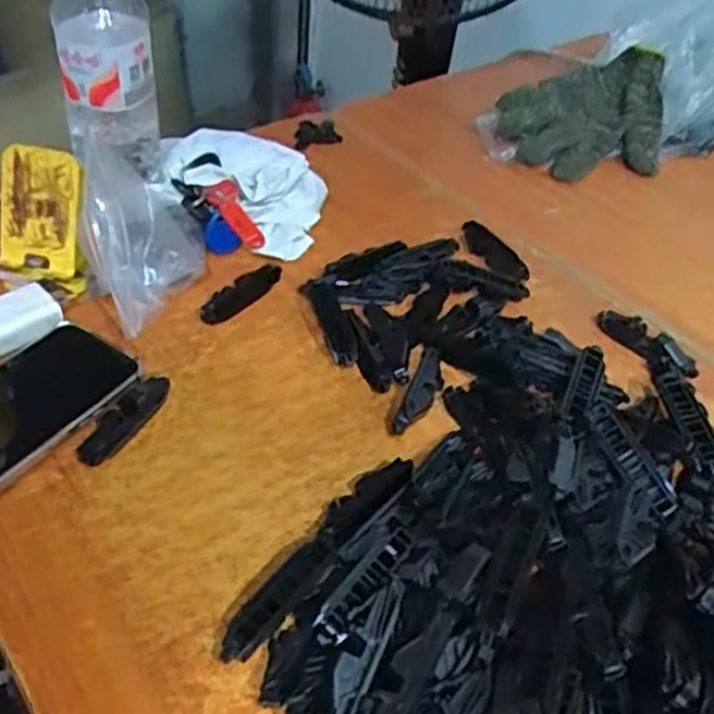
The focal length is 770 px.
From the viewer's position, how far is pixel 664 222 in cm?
71.8

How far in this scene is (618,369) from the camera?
1.860ft

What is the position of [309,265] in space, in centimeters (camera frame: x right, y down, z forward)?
(-3.9, -7.5, 62.3)

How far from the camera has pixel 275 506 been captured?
0.455 metres

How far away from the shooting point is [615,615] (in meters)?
0.382

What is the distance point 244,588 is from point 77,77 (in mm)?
389

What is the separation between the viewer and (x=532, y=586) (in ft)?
1.247

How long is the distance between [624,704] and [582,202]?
498 mm

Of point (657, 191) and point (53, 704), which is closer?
point (53, 704)

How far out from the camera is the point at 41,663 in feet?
1.225

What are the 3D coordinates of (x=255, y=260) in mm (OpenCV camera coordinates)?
(-82, -77, 615)

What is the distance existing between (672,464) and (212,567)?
0.285 m

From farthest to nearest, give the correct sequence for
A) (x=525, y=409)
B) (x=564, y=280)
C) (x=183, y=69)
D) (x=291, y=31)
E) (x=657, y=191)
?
(x=183, y=69), (x=291, y=31), (x=657, y=191), (x=564, y=280), (x=525, y=409)

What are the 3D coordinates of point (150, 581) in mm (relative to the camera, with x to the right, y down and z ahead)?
(-112, 122, 411)

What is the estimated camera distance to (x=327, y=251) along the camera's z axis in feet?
2.087

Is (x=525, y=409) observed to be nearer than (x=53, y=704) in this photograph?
No

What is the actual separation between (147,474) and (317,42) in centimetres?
122.5

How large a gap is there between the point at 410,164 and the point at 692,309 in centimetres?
28.6

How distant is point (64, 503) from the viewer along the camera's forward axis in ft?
1.440

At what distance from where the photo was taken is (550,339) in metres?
0.556

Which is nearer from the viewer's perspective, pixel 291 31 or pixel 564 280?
pixel 564 280

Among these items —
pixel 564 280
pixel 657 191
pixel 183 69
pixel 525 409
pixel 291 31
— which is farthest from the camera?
pixel 183 69

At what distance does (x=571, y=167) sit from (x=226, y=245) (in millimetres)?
364
